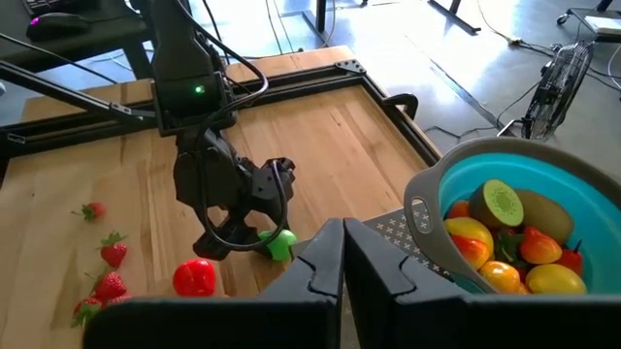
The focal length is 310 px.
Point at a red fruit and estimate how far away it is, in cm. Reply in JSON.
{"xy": [195, 274], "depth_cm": 41.8}
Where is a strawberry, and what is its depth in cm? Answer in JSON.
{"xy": [113, 252], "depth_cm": 43.9}
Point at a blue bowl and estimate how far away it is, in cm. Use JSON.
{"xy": [538, 169], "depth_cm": 33.7}
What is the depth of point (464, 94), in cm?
224.9
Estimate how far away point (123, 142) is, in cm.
60.3
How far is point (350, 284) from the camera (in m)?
0.090
